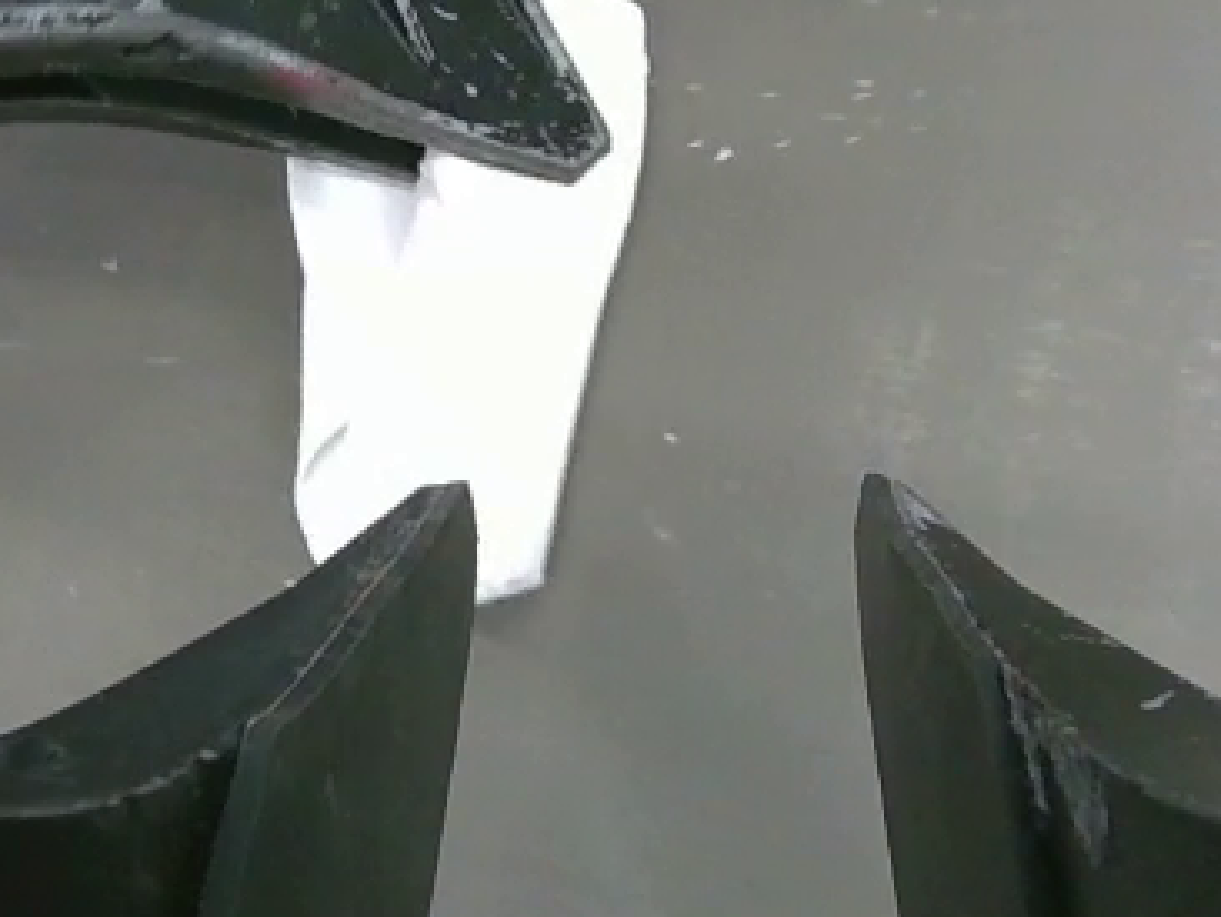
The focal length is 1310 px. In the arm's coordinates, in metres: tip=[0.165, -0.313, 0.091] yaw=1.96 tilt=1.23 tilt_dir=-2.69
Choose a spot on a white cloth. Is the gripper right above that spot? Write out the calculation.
White cloth: pixel (452, 288)
Going straight down, the gripper lands at: (747, 615)
Offset right in the picture ≈ -0.047 m
Offset up in the picture ≈ 0.054 m
Picture right, in the arm's axes = (cos(yaw), sin(yaw)) = (cos(1.96), sin(1.96)) = (-0.379, 0.925)
Picture up, in the arm's axes = (-sin(yaw), cos(yaw)) = (-0.925, -0.379)
Move = offset right · picture right + offset up · picture up = -0.047 · (-0.379, 0.925) + 0.054 · (-0.925, -0.379) = (-0.032, -0.064) m
Goal = tip + move = (0.165, -0.313) + (-0.032, -0.064) = (0.133, -0.377) m
Length of the move = √((-0.032)² + (-0.064)²) = 0.072 m
Lined up (within 0.02 m)? 0.072 ≥ 0.02, so no
